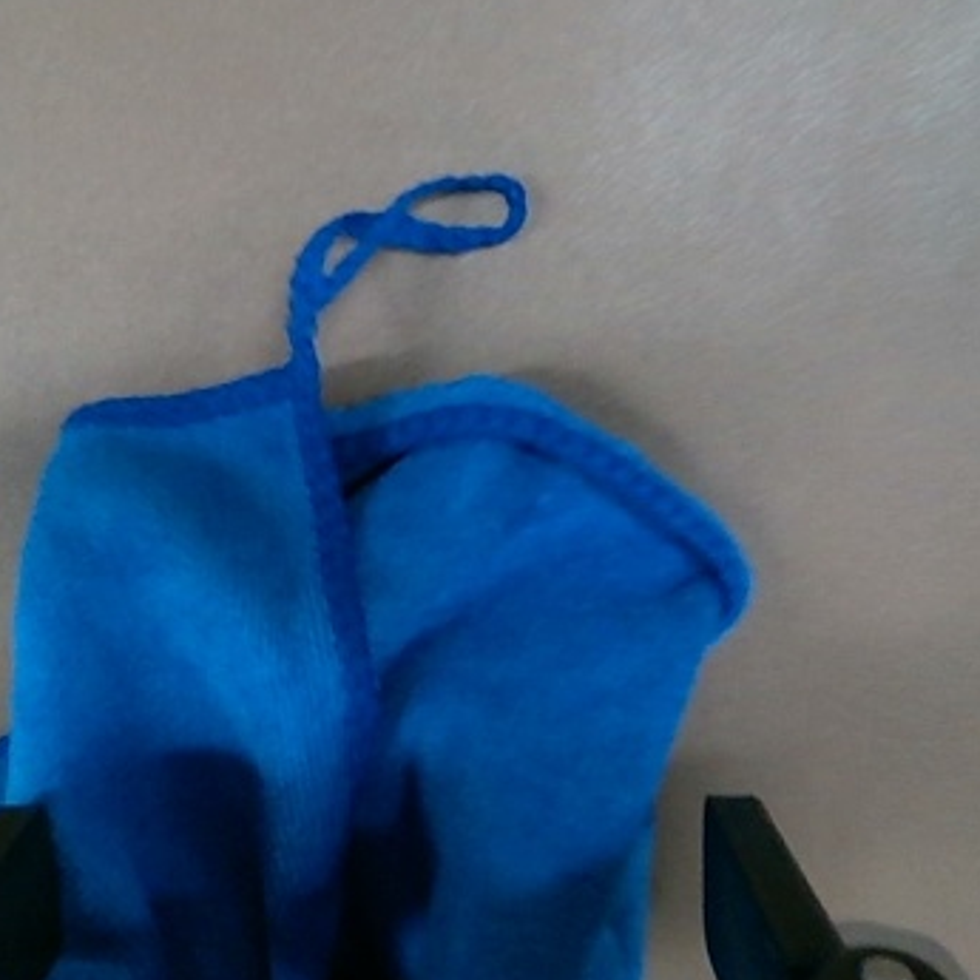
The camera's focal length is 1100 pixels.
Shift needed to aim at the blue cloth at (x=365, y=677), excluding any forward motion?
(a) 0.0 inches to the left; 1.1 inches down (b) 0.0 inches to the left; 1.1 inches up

b

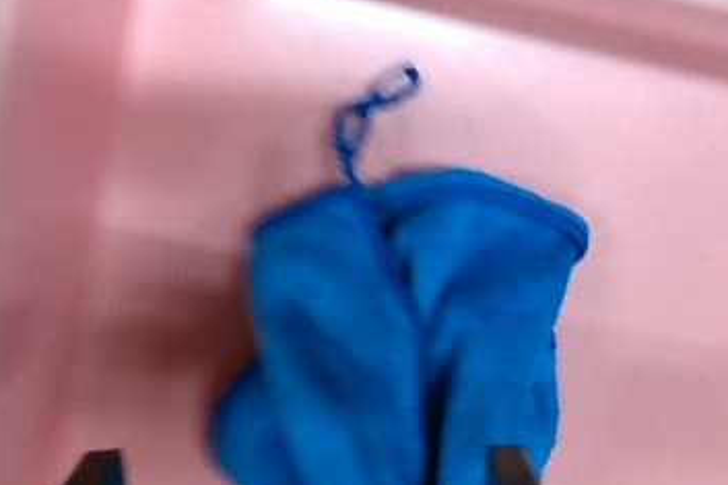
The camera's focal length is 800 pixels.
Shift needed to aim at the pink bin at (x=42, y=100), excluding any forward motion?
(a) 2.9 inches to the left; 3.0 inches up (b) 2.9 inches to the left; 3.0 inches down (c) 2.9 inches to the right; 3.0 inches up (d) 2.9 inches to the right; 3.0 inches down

a

